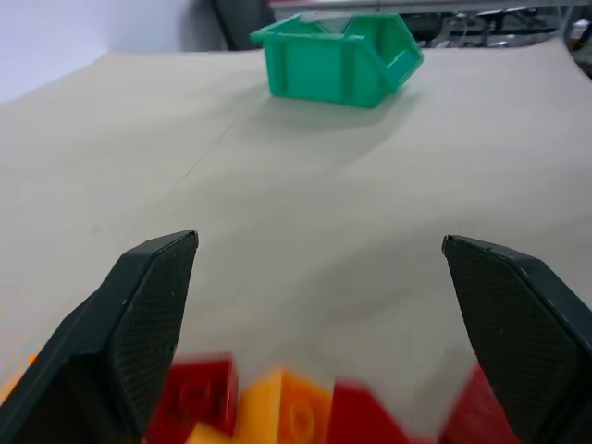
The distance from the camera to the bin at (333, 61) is 0.416 m.
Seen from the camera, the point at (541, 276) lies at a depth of 0.071 m.
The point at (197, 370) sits 0.155 m from the camera.
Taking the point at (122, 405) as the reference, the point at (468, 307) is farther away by 0.029 m.
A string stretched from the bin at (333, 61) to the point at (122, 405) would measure 0.422 m.
